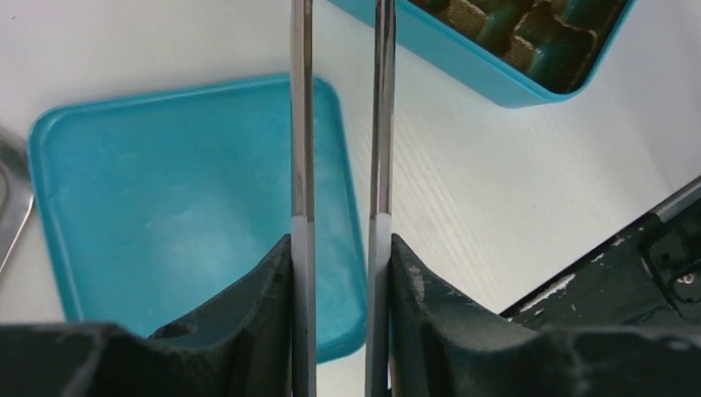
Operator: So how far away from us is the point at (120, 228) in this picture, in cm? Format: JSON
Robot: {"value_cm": 27.1}
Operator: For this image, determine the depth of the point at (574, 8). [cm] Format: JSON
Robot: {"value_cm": 27.5}
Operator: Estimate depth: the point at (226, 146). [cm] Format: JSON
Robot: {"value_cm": 27.6}
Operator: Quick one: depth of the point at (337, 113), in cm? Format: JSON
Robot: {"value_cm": 28.2}
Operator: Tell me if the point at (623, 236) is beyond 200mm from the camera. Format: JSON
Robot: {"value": true}
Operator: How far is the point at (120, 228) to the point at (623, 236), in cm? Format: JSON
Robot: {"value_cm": 34.6}
